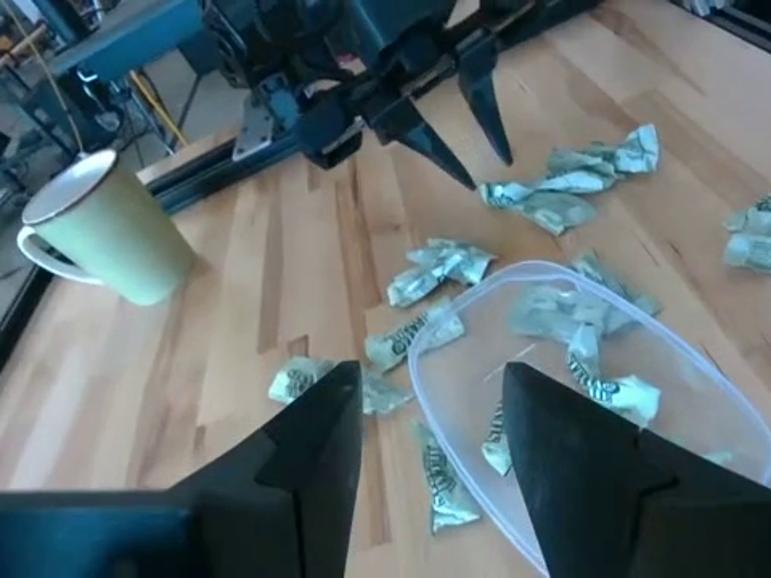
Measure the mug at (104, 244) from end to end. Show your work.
Real span ≈ 13.2 cm
Edges: (51, 182), (155, 302)
Apparent span = sqrt((155 - 51)^2 + (302 - 182)^2) = 159 px
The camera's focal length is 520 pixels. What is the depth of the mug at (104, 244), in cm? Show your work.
Depth = focal length * real span / apparent span = 520 * 13.2 / 159 = 43.2 cm
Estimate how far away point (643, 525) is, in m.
0.058
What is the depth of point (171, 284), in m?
0.476
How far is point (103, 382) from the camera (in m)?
0.428
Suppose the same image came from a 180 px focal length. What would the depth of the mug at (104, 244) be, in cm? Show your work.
Depth = focal length * real span / apparent span = 180 * 13.2 / 159 = 14.9 cm
